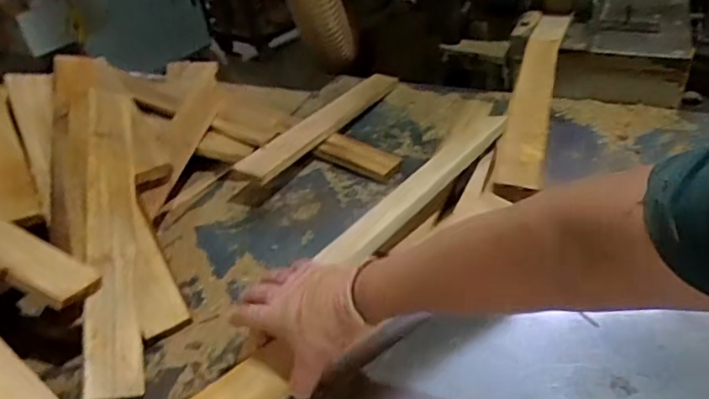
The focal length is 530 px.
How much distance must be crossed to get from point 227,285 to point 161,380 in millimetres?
164

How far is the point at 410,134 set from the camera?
111.1 cm

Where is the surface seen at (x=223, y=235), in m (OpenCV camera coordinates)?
(-0.212, 0.058, 0.879)

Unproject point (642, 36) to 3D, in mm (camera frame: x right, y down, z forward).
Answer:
(655, -371, 1148)

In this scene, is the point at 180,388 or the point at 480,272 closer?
the point at 480,272

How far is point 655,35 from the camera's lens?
1.16m

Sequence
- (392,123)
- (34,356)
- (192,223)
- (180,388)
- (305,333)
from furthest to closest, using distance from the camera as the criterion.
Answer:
1. (392,123)
2. (192,223)
3. (34,356)
4. (180,388)
5. (305,333)

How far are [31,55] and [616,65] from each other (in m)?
2.18

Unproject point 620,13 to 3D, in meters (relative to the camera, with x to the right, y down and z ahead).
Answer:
(0.649, -0.453, 1.232)

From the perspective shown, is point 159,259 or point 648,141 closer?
point 159,259

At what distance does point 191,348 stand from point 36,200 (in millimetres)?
312

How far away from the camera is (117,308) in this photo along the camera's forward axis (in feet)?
2.25

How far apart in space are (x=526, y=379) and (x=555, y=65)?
0.76 m

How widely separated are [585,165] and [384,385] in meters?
0.60

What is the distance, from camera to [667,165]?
30.1 cm

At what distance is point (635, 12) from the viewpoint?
48.91 inches

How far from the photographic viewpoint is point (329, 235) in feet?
2.82

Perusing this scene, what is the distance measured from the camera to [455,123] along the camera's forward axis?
115.7 centimetres

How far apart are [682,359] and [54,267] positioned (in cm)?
74.6

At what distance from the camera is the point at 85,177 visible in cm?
80.7

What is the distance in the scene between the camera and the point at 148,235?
2.544ft

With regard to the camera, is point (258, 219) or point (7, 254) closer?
point (7, 254)

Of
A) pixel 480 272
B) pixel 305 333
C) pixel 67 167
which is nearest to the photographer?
pixel 480 272
